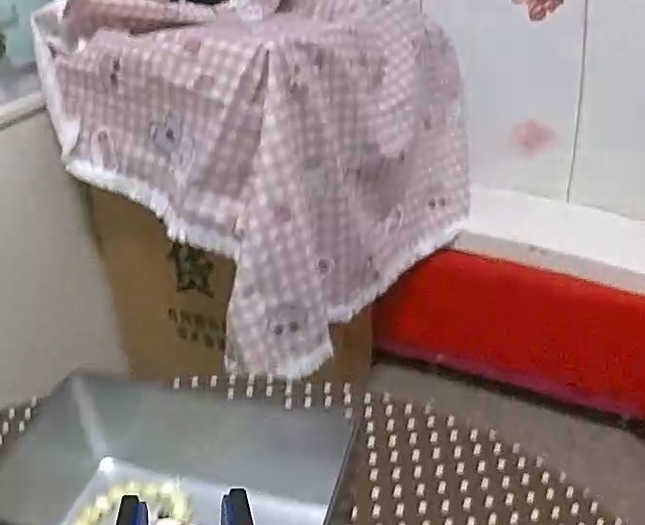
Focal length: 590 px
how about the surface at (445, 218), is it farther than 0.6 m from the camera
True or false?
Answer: True
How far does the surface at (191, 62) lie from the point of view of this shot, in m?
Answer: 0.817 m
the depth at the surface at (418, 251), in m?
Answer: 1.225 m
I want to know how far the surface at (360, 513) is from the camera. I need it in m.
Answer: 0.275 m
